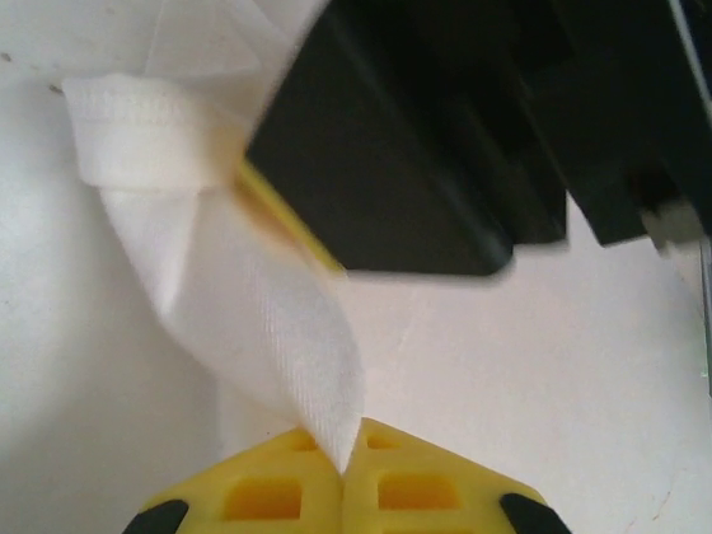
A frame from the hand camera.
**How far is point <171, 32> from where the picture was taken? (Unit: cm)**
That's 15.2 cm.

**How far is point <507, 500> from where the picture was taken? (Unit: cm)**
That's 6.4 cm.

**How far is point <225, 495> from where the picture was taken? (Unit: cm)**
That's 6.6 cm.

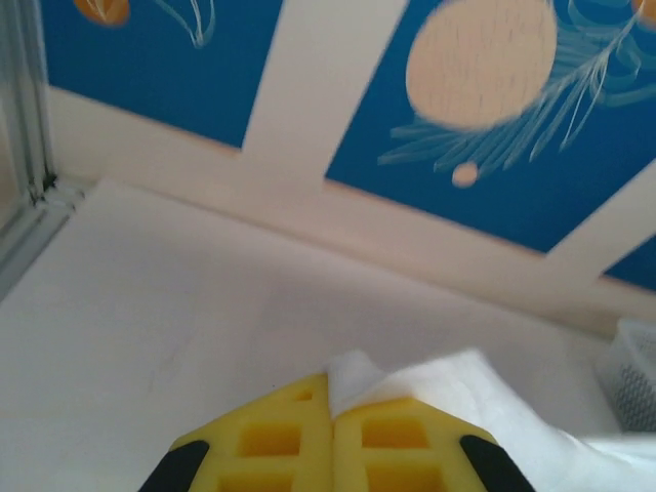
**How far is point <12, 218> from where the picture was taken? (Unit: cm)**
That's 53.4 cm.

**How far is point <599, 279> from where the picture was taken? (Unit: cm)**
That's 73.3 cm.

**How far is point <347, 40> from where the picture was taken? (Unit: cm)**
That's 45.8 cm.

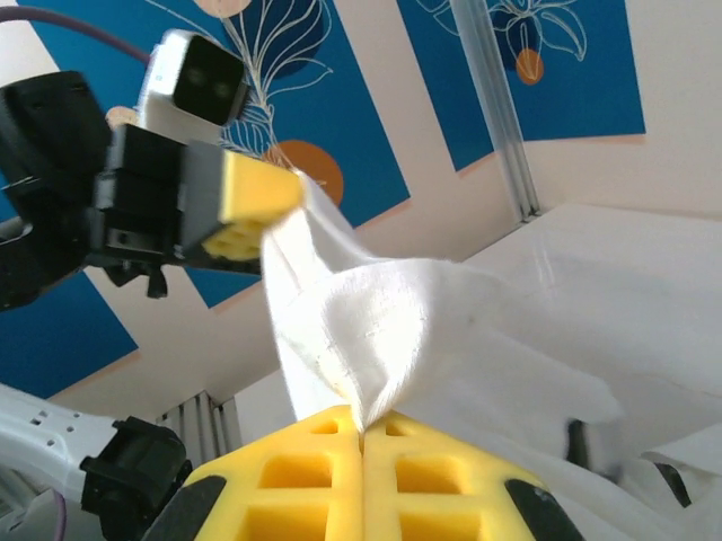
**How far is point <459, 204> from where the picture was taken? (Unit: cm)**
That's 87.5 cm.

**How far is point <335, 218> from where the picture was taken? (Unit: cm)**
That's 20.2 cm.

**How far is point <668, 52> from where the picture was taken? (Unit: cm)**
That's 55.4 cm.

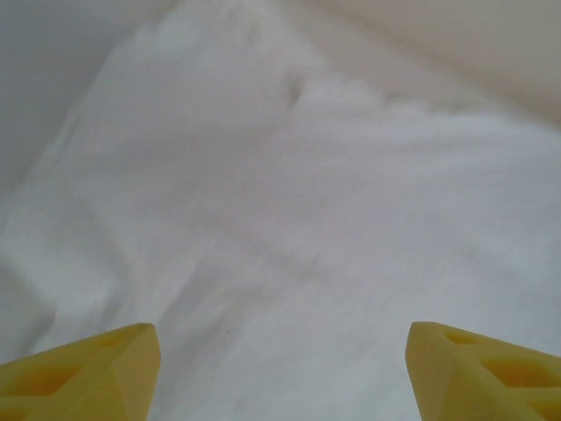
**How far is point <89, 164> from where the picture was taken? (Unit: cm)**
That's 23.4 cm.

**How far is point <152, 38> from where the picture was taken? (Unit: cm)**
That's 28.2 cm.

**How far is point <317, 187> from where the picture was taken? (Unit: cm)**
That's 29.0 cm.

